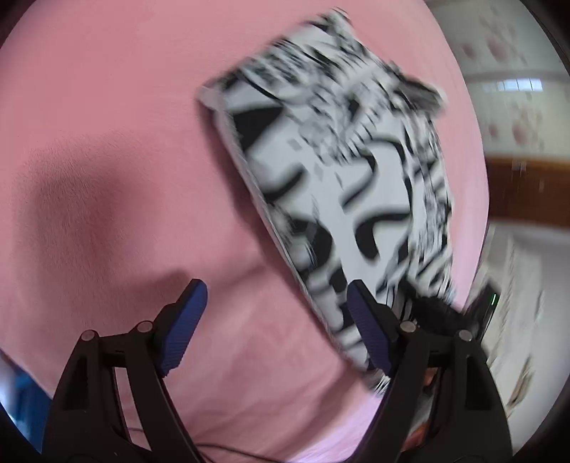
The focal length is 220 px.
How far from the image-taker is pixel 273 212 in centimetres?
15.3

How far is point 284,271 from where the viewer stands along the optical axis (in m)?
0.193

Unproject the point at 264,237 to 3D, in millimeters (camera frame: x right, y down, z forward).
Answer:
(-15, 7, 181)

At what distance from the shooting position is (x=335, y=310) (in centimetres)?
19.4

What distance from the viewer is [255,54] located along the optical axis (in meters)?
0.157

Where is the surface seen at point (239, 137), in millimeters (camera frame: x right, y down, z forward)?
(-29, -60, 132)

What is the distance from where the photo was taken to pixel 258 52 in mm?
158

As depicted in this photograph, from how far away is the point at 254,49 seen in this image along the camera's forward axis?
0.155 m

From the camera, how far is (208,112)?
14.4 cm

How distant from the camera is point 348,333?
209 millimetres

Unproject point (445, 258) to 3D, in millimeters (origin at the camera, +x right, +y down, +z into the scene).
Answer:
(341, 60, 367)

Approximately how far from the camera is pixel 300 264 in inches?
6.71
